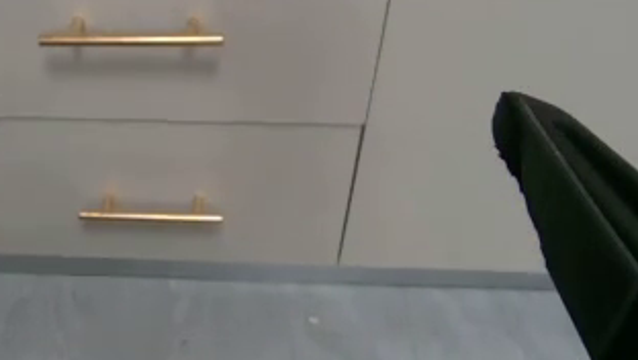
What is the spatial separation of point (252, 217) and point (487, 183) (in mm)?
216

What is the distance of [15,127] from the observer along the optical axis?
21.56 inches

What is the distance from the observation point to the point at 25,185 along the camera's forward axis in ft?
1.967

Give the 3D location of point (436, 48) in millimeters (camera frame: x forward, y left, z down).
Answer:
(523, -86, -100)

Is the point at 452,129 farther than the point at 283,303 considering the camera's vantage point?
No

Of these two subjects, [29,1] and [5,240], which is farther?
[5,240]

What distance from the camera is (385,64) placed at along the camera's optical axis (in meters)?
0.529

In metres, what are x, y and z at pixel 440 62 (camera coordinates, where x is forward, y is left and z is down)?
(0.533, -0.091, -0.091)

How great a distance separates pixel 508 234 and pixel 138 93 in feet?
1.261

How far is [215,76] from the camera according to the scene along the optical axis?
0.524 meters

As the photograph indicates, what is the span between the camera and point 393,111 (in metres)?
0.565

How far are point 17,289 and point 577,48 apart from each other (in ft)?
2.078

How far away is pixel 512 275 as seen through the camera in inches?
32.84

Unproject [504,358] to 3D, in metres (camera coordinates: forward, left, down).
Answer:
(0.784, -0.192, 0.191)

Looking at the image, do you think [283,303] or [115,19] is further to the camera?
[283,303]

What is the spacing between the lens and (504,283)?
2.757ft

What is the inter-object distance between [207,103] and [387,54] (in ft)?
0.485

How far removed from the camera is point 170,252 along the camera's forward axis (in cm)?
68.5

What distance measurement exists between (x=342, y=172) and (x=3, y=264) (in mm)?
441

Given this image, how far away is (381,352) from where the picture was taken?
30.29 inches

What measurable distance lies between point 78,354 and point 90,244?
0.138 m
